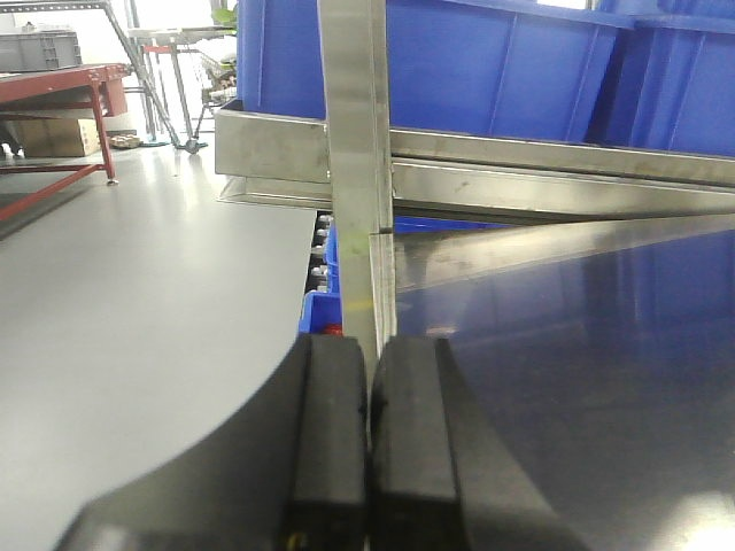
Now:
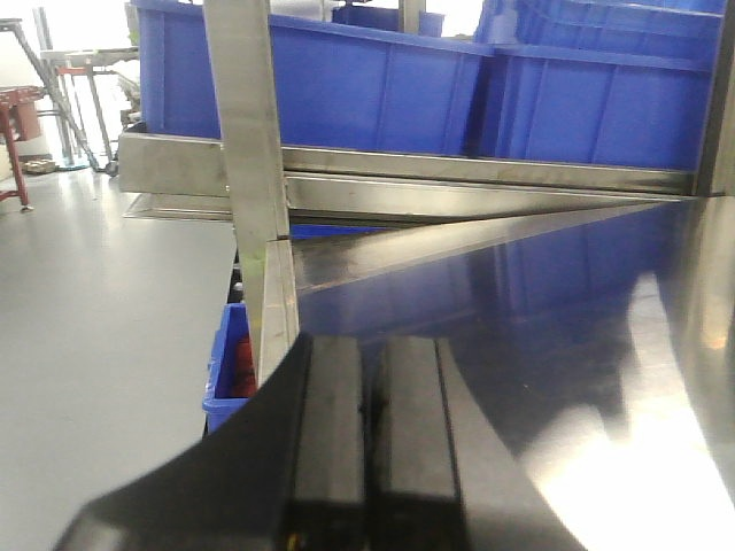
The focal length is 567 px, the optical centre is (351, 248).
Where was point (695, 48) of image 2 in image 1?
out of view
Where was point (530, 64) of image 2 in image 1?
[681, 38]
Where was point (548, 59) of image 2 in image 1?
[705, 32]
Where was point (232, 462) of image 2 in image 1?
on the gripper
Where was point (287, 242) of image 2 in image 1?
[390, 236]
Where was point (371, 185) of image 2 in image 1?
[487, 175]
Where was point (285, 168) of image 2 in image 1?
[392, 153]
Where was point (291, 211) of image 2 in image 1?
[395, 202]
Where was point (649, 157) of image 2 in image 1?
out of view
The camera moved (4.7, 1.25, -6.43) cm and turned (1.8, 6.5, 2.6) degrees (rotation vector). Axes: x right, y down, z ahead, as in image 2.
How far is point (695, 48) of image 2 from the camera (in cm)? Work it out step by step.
Same point in image 1: out of view, so can't triangulate
Estimated depth ≈ 73.6 cm
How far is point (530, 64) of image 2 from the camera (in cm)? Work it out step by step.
Same point in image 1: (681, 38)
Lens distortion: small
Corrected for the turn = (681, 38) rotated by (-1.8, -6.5, -2.6) degrees = (588, 57)
Shift in x = 588 - 530 = 58 px
Pixels from centre = 588 - 351 = 237 px
Depth = (focal length × move right - pixels from centre × move ahead) / shift = (567 × 4.7 - 237 × (-6.43)) / 58 = (2664.9 - (-1523.91)) / 58 = 4188.81 / 58 = 72.2 cm
